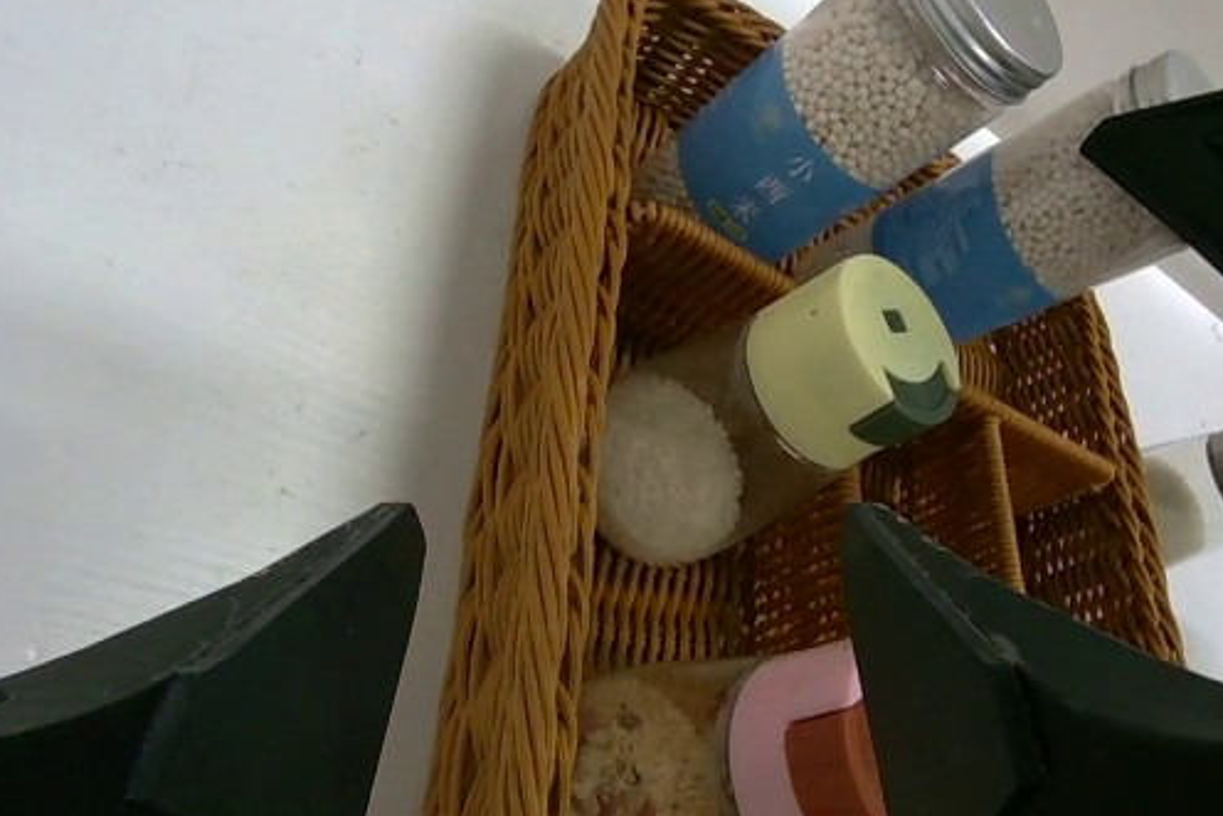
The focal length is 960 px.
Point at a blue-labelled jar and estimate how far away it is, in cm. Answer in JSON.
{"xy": [935, 35], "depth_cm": 25.3}
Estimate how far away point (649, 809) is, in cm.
20.9
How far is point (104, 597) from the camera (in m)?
0.214
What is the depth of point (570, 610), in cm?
21.8
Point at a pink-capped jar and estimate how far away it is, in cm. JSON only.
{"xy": [728, 792], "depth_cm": 19.4}
